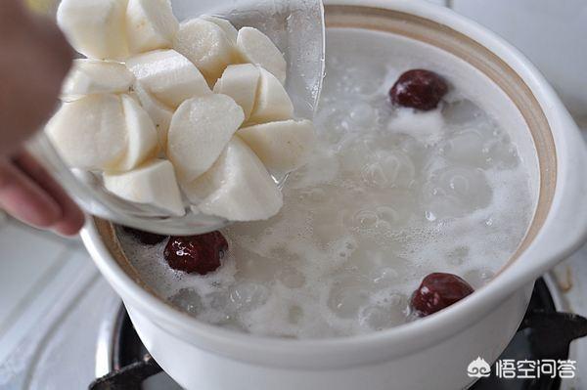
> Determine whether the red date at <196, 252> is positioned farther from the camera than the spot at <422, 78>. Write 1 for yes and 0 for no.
0
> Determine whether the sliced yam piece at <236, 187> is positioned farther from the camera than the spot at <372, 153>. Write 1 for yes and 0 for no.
0
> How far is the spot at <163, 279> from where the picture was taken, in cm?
48.7
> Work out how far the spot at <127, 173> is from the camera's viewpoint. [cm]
44.0
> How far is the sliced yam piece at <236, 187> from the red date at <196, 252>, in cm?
4.7
